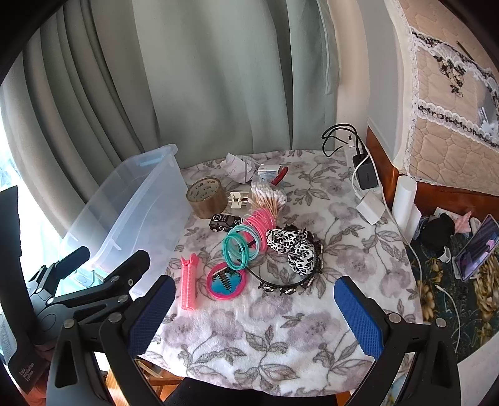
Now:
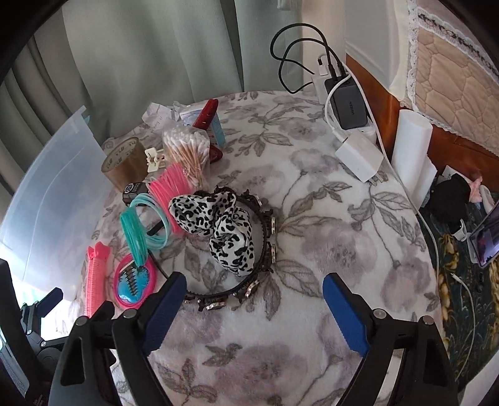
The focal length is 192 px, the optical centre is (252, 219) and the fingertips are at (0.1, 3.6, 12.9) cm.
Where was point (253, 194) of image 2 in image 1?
[309, 231]
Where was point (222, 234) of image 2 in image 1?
[300, 251]
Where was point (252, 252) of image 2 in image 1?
[313, 261]
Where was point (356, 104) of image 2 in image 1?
[371, 174]
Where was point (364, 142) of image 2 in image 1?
[373, 200]
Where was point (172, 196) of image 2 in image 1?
[267, 229]
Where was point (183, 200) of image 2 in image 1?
[277, 231]
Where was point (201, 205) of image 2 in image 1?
[289, 235]
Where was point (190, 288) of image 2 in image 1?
[273, 282]
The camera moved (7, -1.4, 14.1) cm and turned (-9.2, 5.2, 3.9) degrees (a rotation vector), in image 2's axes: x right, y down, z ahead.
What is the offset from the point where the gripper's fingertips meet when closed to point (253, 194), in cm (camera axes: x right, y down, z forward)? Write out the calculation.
In image 1: (309, 231)
Lens distortion: too large to triangulate
Estimated depth ≈ 19.7 cm
Right of the camera = (x − centre x) × depth / focal length = (253 − 252) × 19.7 / 192 = 0.1 cm
Down from the camera = (y − centre y) × depth / focal length = (194 − 219) × 19.7 / 192 = -2.6 cm
From the fingertips = (right, down, depth) − fingertips = (0.1, -2.6, 19.7) − (0.1, 3.6, 12.9) = (0.0, -6.2, 6.8) cm
Would the fingertips close on that exact spot? no
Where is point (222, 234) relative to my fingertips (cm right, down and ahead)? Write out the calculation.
In image 1: (300, 251)
Lens distortion: small
With the camera's turn undone = (300, 251) rotated by (9.2, -5.2, -3.9) degrees = (282, 217)
Shift in x = 282 − 222 = 60 px
Pixels from centre = 282 − 252 = 30 px
Depth = (focal length × move right − pixels from centre × move ahead) / shift = (192 × 7 − 30 × 14.1) / 60 = (1344 − 423) / 60 = 921 / 60 = 15.3 cm
Right of the camera = (x − centre x) × depth / focal length = (222 − 252) × 15.3 / 192 = -2.4 cm
Down from the camera = (y − centre y) × depth / focal length = (234 − 219) × 15.3 / 192 = 1.2 cm
From the fingertips = (right, down, depth) − fingertips = (-2.4, 1.2, 15.3) − (0.1, 3.6, 12.9) = (-2.5, -2.4, 2.4) cm
Would the fingertips close on that exact spot? no
